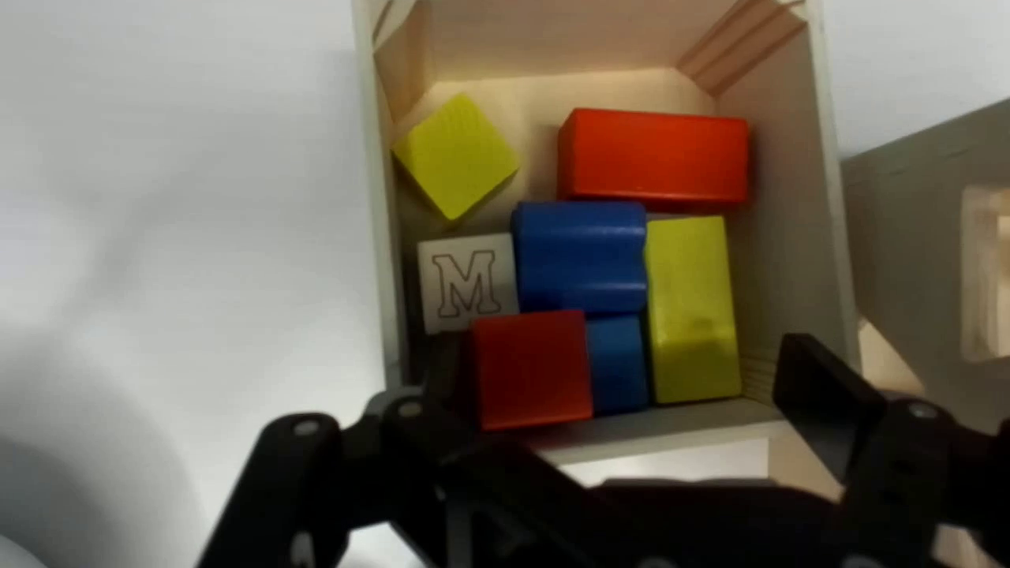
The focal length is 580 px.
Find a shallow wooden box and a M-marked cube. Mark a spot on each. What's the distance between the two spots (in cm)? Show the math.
Shallow wooden box: pixel (789, 237), depth ≈ 18.4 cm
M-marked cube: pixel (469, 282), depth ≈ 18.7 cm
Gap in the image plane ≈ 10.3 cm
Depth gap = 18.7 - 18.4 = 0.3 cm
Distance = √(gap in the image plane² + depth gap²) = √(10.3² + 0.3²) = 10.3 cm
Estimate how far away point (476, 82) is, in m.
0.21
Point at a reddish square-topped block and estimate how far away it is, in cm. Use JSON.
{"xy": [533, 370], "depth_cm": 17.0}
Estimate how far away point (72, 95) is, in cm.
20.0
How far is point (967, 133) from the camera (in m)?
0.14
